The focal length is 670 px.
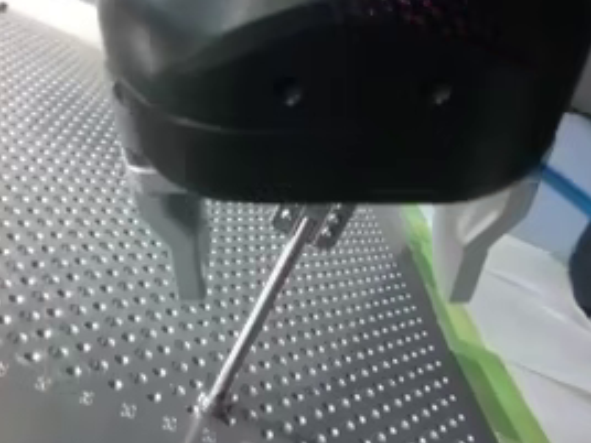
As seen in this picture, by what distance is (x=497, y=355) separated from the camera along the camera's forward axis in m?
0.553

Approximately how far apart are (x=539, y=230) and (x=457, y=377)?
2.210 ft

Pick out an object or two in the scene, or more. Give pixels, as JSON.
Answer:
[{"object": "post", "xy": [256, 307]}]

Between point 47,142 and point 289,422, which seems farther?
point 47,142

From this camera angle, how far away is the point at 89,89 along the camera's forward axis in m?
0.699

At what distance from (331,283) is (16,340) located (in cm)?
27.4

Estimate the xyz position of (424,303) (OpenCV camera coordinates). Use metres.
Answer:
(0.113, 0.071, 0.586)

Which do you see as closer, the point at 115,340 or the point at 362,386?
the point at 115,340

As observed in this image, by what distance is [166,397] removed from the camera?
321mm

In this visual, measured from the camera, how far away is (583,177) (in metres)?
1.247

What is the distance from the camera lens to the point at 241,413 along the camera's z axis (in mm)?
337

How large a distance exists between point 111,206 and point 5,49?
31.9 cm

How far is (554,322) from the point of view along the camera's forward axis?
29.59 inches

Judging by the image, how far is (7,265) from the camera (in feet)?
1.189

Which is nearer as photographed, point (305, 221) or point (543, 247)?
point (305, 221)

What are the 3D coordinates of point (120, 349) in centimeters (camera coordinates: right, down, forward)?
(-9.0, 6.6, 33.9)

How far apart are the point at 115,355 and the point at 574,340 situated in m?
0.566

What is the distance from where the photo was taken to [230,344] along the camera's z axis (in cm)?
38.6
